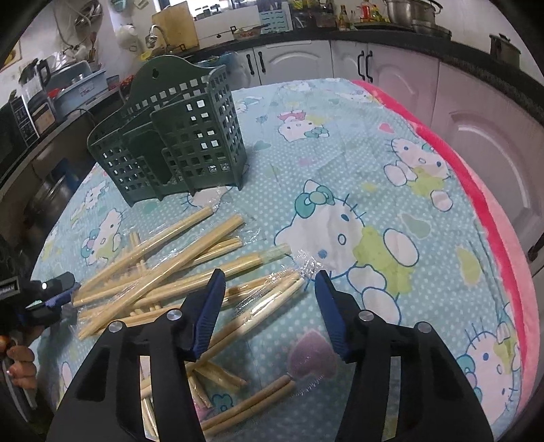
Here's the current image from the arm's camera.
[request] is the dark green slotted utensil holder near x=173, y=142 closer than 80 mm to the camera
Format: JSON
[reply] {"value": false}
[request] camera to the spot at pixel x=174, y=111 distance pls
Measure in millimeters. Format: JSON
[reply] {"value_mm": 151}
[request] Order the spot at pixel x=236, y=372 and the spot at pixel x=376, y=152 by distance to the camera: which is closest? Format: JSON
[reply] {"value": "spot at pixel x=236, y=372"}
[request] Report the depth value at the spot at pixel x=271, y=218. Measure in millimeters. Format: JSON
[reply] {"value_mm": 182}
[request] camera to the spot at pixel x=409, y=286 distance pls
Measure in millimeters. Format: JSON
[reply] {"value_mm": 119}
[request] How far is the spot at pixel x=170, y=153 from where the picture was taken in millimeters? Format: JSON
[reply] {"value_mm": 189}
